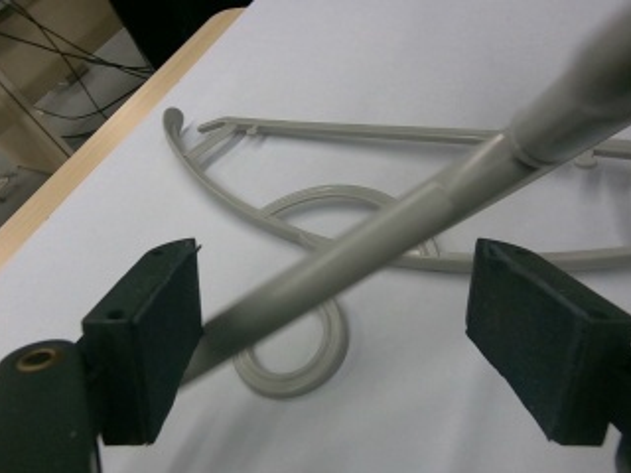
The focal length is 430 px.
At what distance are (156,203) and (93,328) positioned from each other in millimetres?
284

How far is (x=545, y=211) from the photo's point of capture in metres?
0.23

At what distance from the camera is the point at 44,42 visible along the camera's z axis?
1.31 m

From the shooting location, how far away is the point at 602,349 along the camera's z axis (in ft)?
0.22

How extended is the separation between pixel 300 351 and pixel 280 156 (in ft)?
0.52

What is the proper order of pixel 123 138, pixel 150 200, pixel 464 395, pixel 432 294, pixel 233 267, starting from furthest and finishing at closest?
pixel 123 138 → pixel 150 200 → pixel 233 267 → pixel 432 294 → pixel 464 395

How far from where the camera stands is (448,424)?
18.4 cm

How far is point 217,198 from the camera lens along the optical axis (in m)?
0.31

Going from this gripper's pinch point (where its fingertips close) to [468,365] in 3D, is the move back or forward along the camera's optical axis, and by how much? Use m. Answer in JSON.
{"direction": "forward", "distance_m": 0.084}

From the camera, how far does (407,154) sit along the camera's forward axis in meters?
0.29

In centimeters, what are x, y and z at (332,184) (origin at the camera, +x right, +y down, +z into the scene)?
(1.0, -3.4, 27.8)

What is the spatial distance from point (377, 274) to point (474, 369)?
0.07m

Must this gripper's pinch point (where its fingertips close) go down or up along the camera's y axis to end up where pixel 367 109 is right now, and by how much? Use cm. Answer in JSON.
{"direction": "up", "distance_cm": 10.4}

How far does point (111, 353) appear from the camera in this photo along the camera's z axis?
67mm

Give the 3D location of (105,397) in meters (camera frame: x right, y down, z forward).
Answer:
(-0.035, 0.027, 0.069)

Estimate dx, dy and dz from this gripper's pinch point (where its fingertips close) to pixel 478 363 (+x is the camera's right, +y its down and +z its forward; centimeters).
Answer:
(6.8, 5.1, 8.3)

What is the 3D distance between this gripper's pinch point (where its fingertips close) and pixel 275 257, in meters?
0.16

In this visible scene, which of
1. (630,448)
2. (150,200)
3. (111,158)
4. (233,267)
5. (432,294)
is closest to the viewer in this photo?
(630,448)

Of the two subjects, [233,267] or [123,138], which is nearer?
[233,267]

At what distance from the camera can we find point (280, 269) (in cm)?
25.9

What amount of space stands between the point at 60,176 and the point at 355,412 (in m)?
0.41

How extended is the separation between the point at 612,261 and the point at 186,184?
28.1 centimetres

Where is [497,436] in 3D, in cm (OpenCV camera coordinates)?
(7.4, 8.2, 17.7)

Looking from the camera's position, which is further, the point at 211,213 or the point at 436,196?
the point at 211,213

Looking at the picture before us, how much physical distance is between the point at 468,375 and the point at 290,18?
415 millimetres

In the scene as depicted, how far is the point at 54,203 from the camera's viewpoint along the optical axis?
0.41m

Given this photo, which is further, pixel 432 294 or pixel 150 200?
pixel 150 200
